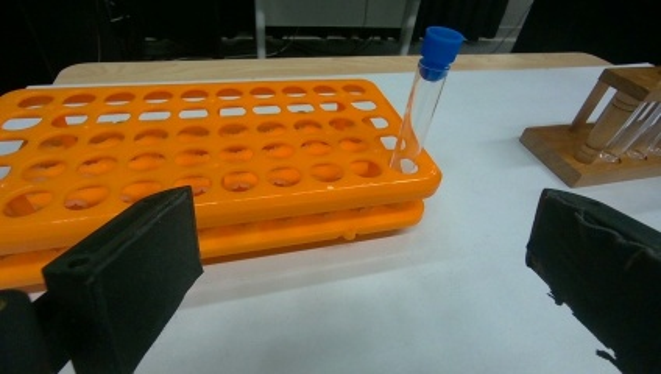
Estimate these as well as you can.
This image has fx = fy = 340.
Q1. Depth to the single blue-capped tube at [421, 97], please.
A1. around 0.163 meters

Q2. Estimate how far from the lens the spot at [565, 63] is.
A2. around 0.546 meters

Q3. Out of the spot at [304, 42] and the spot at [150, 229], which is closer in?
A3. the spot at [150, 229]

Q4. Can you see whether the spot at [460, 189] or the spot at [290, 331] is farther from the camera?
A4. the spot at [460, 189]

Q5. which is nearer, the spot at [494, 16] or the spot at [206, 159]
A5. the spot at [206, 159]

Q6. Give an estimate of the distance between the single blue-capped tube at [421, 97] and the spot at [565, 63].
A6. around 0.535 meters

